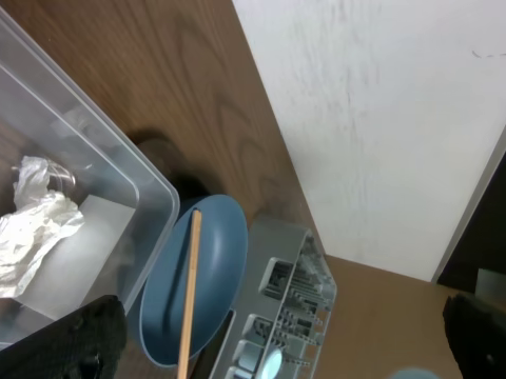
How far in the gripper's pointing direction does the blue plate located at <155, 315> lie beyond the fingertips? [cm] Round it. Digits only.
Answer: 23
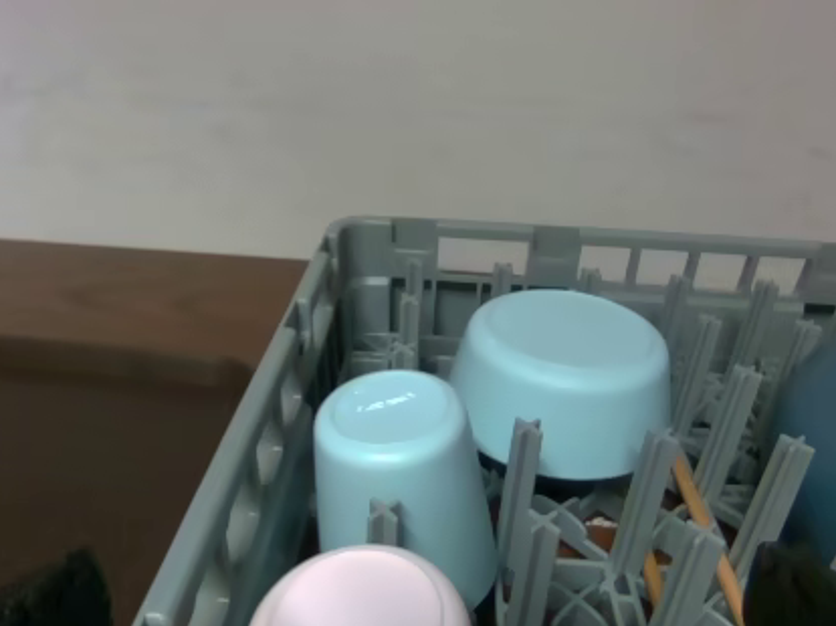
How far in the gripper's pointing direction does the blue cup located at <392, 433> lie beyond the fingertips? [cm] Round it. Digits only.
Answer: 13
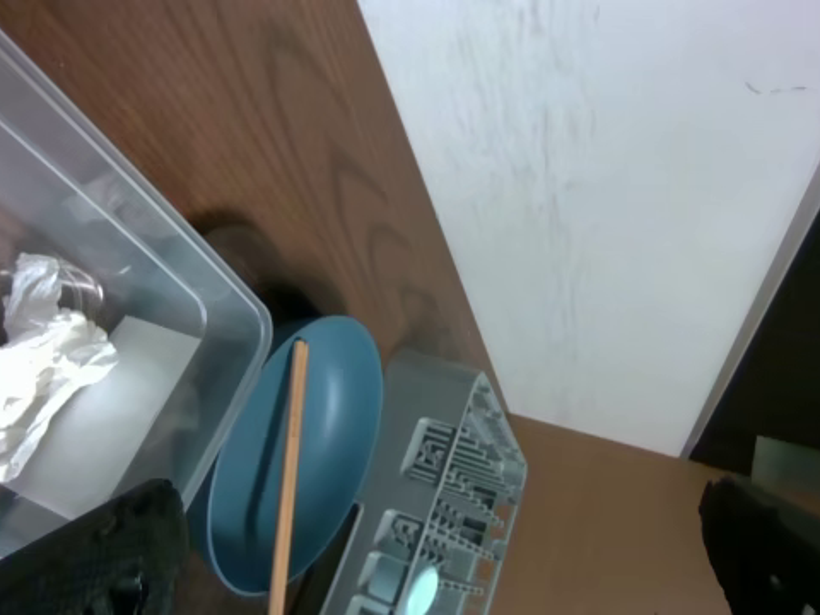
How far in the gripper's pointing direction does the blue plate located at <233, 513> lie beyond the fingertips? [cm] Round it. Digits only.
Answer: 23
